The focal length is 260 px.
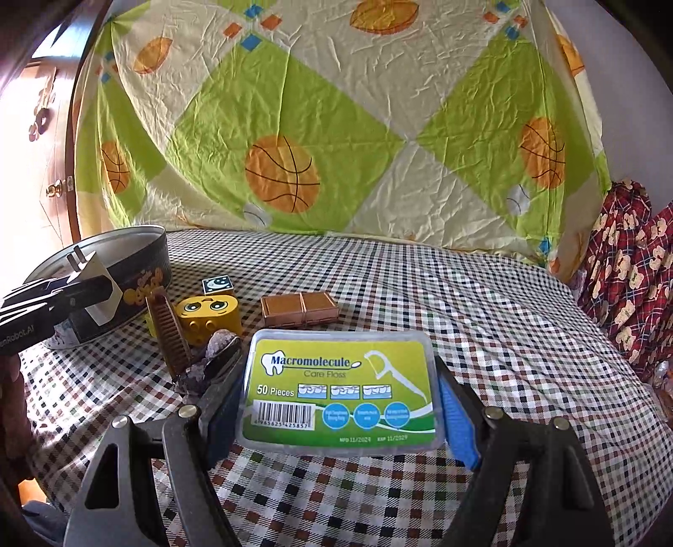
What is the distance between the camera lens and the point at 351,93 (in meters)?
0.375

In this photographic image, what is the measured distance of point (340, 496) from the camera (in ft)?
0.353

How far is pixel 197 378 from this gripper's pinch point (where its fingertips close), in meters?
0.095

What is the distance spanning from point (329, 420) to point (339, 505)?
7.2 cm

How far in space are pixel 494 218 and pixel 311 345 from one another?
0.505 metres

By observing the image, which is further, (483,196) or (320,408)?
(483,196)

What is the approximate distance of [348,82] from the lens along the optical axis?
36.4 cm

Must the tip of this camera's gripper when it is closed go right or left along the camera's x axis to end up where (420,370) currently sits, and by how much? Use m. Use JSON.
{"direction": "right", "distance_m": 0.031}

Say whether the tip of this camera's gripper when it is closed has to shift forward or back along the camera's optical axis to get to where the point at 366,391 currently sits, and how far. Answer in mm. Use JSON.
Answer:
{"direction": "back", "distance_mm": 39}

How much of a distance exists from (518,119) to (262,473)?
2.135 feet

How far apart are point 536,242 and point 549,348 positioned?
12.85 inches

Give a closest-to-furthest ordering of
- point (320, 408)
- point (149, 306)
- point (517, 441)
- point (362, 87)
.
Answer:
point (517, 441), point (320, 408), point (149, 306), point (362, 87)

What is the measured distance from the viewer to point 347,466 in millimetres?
126

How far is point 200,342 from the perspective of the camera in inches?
7.97

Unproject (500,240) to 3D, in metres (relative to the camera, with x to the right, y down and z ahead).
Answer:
(0.338, -0.103, 0.462)

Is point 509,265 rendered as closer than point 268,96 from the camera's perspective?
No

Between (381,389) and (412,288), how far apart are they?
270mm

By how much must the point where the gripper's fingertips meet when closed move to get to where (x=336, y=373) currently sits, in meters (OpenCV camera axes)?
(-0.002, -0.005, -0.035)

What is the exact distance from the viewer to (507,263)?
43.9cm

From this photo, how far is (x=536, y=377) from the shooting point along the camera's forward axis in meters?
0.184

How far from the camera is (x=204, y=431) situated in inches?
2.47

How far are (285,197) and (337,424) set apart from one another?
473 mm

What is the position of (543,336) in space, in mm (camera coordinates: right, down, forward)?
(256, 58, 246)

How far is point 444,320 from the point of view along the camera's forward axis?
26.9cm

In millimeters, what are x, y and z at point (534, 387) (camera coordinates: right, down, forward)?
(180, 90, 176)

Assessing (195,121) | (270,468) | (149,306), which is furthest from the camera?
(195,121)

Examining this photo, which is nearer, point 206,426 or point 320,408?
point 206,426
